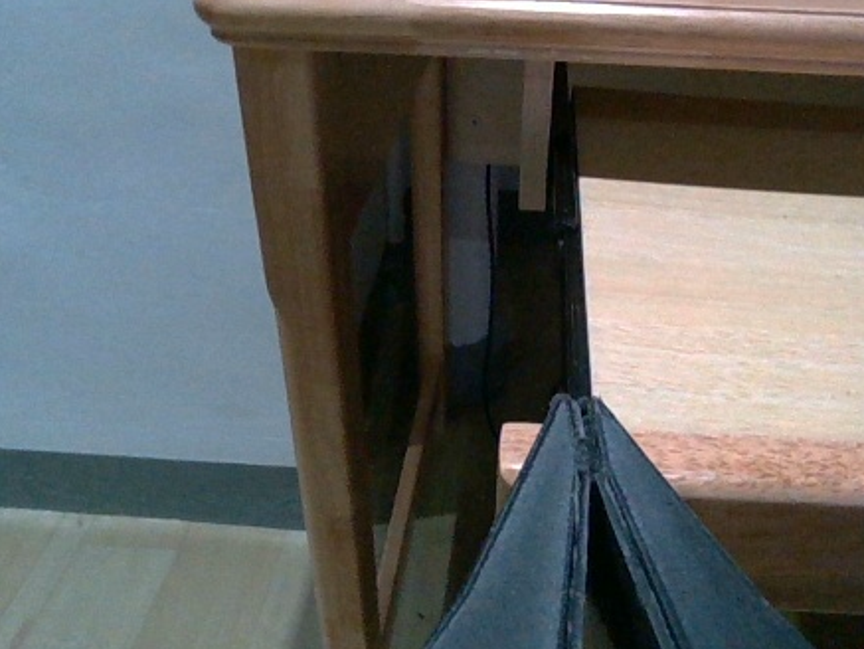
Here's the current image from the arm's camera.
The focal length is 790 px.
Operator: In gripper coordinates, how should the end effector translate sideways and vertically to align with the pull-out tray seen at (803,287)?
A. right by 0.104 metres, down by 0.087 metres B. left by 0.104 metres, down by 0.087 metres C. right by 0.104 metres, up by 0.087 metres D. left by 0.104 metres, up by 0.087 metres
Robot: A.
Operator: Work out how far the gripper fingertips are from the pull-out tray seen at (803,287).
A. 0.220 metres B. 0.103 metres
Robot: A.
